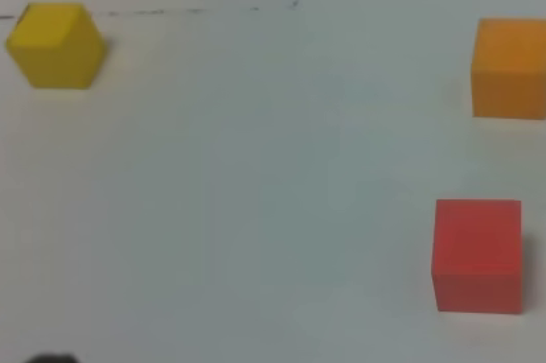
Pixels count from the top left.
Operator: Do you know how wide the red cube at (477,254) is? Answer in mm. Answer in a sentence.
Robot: The red cube at (477,254) has a width of 40 mm.
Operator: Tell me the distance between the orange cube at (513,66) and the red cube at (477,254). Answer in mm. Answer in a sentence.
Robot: The distance of the orange cube at (513,66) from the red cube at (477,254) is about 117 mm.
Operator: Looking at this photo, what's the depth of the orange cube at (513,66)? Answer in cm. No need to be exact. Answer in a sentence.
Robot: The orange cube at (513,66) sits 43 cm from the camera.
